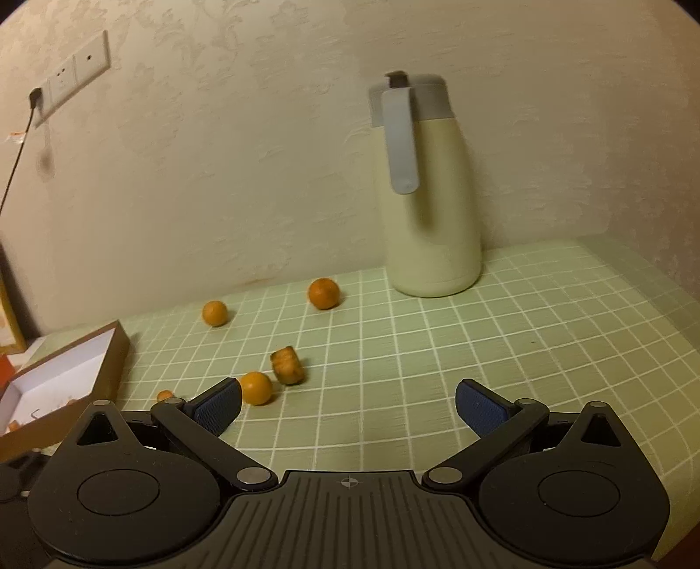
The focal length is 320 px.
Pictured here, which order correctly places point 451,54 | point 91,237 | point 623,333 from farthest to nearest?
point 91,237 → point 451,54 → point 623,333

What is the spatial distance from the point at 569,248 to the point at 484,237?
15.3 cm

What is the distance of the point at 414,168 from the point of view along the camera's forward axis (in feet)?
0.945

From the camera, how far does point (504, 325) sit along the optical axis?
1.081 feet

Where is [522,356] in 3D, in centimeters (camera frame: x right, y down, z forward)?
(17.1, 5.3, 28.5)

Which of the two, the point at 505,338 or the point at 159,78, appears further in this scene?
the point at 159,78

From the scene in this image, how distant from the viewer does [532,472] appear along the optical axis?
5.3 centimetres

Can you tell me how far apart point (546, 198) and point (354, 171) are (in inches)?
12.81

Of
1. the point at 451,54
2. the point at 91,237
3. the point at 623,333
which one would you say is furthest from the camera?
the point at 91,237

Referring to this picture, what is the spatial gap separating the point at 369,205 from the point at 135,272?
470mm

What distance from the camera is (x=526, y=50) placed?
0.340 metres

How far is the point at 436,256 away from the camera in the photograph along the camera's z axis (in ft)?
1.223

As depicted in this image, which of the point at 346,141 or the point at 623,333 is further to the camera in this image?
the point at 346,141

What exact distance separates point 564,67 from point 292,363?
605 mm

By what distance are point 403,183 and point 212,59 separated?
0.378 meters

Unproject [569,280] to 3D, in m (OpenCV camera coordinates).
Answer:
(0.300, -0.029, 0.370)

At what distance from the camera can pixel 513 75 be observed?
14.39 inches

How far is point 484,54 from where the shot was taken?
1.167 feet

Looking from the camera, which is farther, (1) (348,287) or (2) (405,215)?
(1) (348,287)

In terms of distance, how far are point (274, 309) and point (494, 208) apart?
0.377 meters

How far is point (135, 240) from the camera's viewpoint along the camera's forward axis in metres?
0.521

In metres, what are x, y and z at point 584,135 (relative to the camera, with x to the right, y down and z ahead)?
(0.403, -0.283, 0.395)

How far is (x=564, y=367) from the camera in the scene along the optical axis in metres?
0.256
